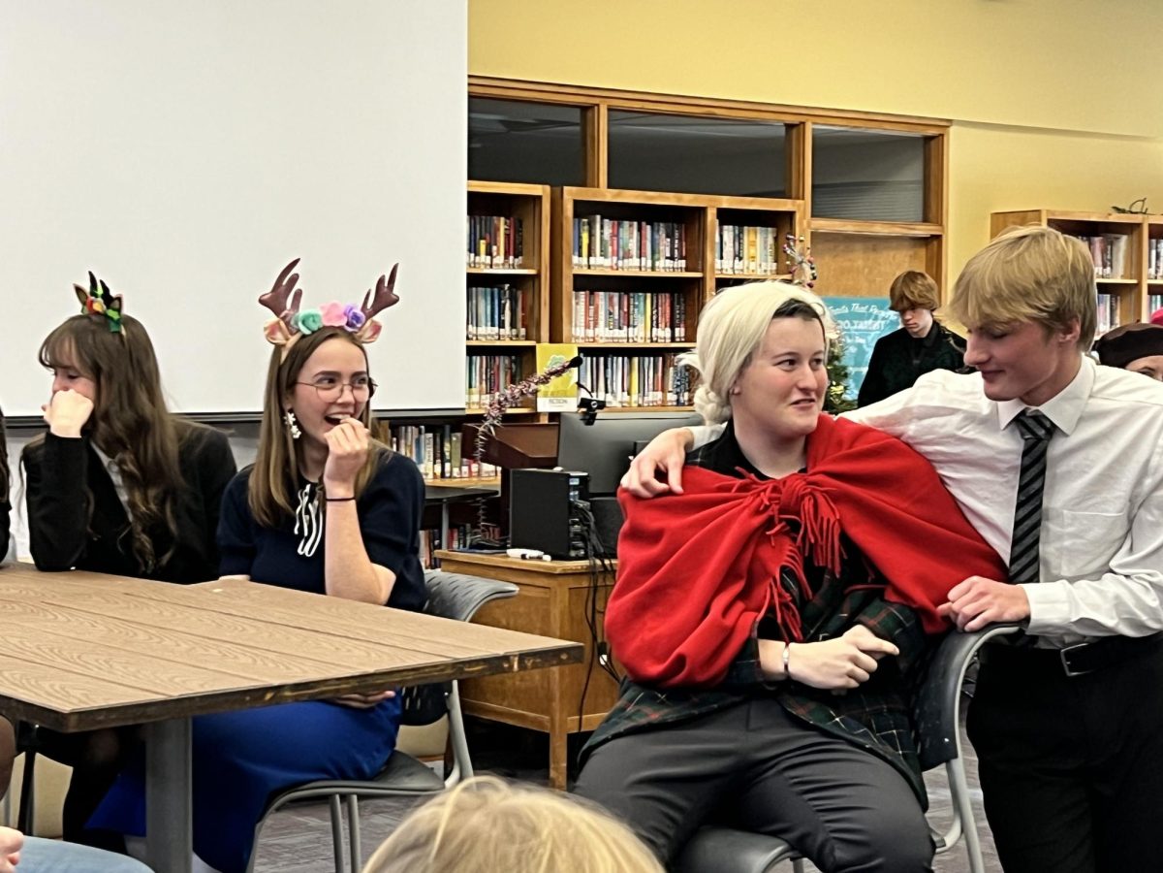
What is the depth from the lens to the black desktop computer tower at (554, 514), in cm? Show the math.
Edges: (552, 469), (553, 558)
Real size parallel to the image plane: about 26.0 cm
Apparent size = sqrt((553 - 552)^2 + (558 - 469)^2) = 89 px
Focal length: about 1650 px
Distance = focal length * real size / apparent size = 1650 * 26.0 / 89 = 482.0 cm
